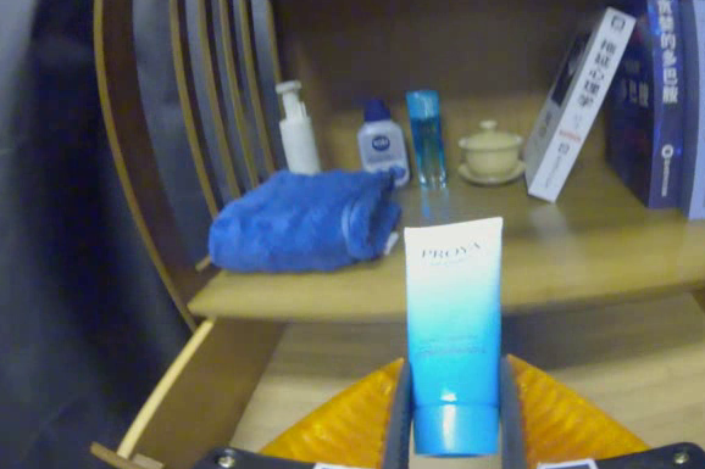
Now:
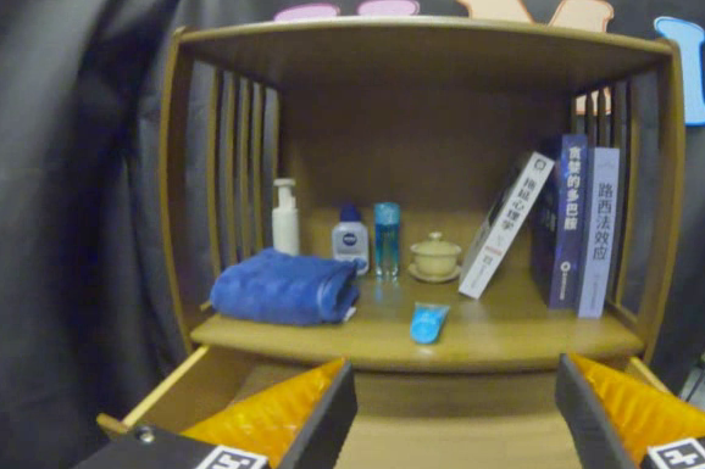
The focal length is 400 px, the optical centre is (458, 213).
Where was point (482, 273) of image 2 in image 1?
[558, 166]
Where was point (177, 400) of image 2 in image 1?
[188, 391]
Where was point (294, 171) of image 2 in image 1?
[301, 75]
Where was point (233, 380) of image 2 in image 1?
[256, 357]
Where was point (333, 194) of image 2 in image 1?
[353, 94]
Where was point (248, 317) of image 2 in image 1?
[256, 269]
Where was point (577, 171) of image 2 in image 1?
[671, 28]
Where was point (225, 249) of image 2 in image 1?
[220, 183]
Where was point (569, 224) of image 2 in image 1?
[668, 96]
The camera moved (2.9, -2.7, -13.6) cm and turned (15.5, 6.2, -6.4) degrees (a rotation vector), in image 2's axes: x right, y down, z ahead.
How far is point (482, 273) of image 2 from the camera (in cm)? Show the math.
In image 1: (558, 166)
Lens distortion: too large to triangulate
Estimated depth ~ 56.8 cm
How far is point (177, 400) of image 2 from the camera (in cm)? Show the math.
In image 1: (188, 391)
Lens distortion: too large to triangulate
Estimated depth ~ 28.9 cm
